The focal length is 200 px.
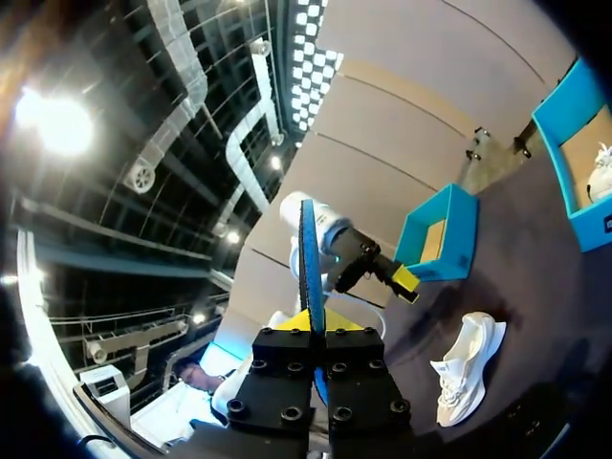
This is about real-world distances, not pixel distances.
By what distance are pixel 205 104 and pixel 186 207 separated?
2824 mm

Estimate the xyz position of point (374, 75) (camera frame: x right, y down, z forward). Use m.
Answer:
(0.604, -1.767, 1.643)

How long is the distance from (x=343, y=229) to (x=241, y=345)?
2.12 metres

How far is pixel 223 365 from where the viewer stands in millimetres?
1541

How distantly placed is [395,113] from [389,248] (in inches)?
58.92

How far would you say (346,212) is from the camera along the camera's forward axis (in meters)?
2.08

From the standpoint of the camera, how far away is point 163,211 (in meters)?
3.94

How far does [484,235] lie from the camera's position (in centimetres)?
49.1

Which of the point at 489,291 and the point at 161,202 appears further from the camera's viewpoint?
the point at 161,202

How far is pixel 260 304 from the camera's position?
75.51 inches

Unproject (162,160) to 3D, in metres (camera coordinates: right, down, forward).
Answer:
(-3.523, -1.679, 3.251)

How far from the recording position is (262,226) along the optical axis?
75.59 inches

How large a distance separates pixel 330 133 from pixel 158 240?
501.4 cm

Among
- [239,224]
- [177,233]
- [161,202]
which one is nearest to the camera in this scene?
[161,202]

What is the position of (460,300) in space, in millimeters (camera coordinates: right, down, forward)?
(439, 204, 492)

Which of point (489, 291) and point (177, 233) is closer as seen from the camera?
point (489, 291)

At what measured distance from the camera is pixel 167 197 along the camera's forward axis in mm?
3927

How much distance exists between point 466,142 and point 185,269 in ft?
22.90

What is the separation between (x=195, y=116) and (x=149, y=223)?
2788mm

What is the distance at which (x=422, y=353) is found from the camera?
1.755 ft

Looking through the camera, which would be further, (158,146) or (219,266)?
(219,266)

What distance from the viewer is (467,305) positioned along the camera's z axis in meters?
0.45

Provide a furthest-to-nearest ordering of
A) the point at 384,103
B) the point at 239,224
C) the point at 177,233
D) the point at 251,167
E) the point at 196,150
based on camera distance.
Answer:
the point at 239,224 → the point at 251,167 → the point at 177,233 → the point at 196,150 → the point at 384,103
